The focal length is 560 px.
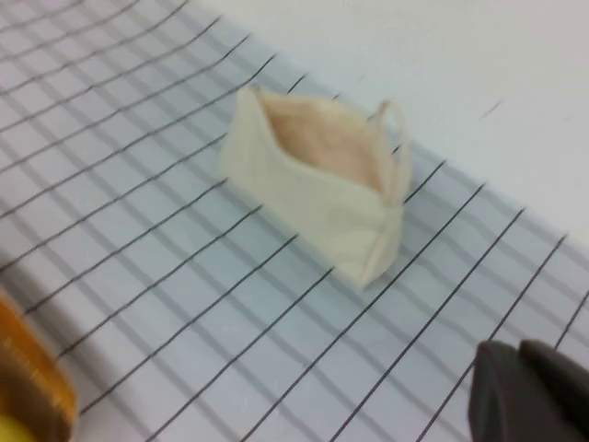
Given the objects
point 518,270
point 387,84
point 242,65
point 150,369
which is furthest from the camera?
point 242,65

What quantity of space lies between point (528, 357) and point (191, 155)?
1.703ft

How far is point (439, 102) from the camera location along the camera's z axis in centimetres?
60.0

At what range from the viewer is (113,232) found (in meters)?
0.515

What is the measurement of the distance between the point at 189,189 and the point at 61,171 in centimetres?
12.4

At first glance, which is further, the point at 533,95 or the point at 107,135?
the point at 107,135

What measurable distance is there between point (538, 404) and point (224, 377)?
0.375 m

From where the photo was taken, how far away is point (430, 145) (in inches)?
25.12

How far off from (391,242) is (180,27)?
0.441 metres

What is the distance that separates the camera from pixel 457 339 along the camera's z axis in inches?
19.53

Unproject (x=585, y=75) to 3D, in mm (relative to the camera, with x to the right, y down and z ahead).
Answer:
(256, -138, 492)

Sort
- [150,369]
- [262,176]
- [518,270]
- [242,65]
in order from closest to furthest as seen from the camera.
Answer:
1. [150,369]
2. [262,176]
3. [518,270]
4. [242,65]

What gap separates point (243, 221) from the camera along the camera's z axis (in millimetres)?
545

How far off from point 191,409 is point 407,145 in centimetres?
37.9

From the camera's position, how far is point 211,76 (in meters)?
0.677

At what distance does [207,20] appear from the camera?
75.3 centimetres

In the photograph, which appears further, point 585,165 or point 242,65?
point 242,65

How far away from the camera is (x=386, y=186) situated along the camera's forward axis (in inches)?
18.06

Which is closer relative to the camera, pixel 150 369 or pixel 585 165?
pixel 150 369

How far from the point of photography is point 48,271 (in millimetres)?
477

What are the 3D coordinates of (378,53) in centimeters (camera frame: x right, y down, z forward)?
(9.4, -19.7, 61.6)

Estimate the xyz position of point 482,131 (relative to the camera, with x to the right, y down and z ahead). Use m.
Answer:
(0.198, -0.106, 0.586)

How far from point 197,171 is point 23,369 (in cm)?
25.5
